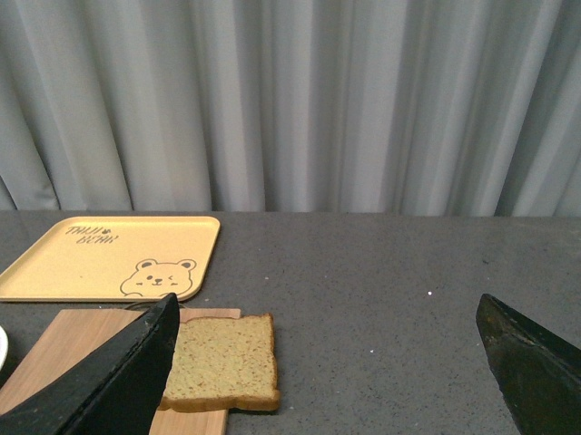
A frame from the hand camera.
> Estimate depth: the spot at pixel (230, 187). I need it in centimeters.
Approximately 73.4 cm
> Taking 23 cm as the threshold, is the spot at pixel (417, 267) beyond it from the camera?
Yes
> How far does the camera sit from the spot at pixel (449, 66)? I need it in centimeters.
Approximately 60.5 cm
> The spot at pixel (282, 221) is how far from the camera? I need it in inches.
Approximately 28.2 in
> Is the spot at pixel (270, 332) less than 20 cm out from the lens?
No
